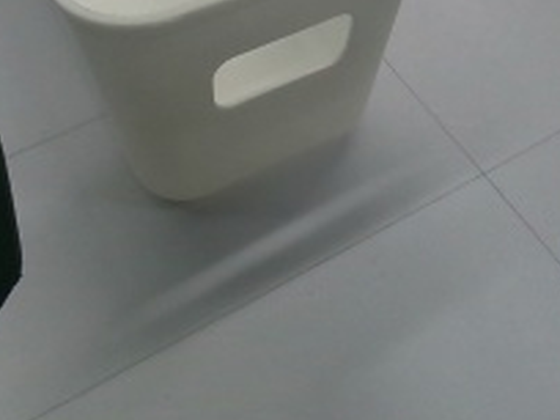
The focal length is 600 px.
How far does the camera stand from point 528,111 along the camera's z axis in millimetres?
231

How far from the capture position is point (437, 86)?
236 mm

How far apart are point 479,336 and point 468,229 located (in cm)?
3.7

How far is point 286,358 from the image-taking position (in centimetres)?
18.5

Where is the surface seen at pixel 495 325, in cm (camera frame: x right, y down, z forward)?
(6.8, 3.7, 19.1)

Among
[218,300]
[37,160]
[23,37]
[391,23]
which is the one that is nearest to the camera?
[391,23]

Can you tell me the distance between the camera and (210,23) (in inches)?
5.16

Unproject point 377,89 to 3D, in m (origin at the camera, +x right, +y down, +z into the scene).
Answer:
(0.038, -0.047, 0.234)

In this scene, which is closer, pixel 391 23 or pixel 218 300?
pixel 391 23

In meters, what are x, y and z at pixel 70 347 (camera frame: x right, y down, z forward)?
(-0.066, 0.043, 0.184)

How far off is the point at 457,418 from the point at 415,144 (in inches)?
3.83

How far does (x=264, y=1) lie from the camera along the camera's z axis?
13.4 centimetres

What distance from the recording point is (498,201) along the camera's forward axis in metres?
0.212

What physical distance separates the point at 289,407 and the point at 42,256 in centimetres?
9.6

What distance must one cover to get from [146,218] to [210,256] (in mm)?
27

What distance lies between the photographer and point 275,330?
0.619 ft

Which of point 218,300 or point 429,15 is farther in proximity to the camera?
point 429,15

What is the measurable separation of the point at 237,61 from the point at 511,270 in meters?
0.128

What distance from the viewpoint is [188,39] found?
0.434 feet

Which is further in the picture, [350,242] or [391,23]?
[350,242]

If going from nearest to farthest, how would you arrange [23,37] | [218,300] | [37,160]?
[218,300] → [37,160] → [23,37]

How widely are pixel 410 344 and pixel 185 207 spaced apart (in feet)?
0.288

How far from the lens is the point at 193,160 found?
181mm
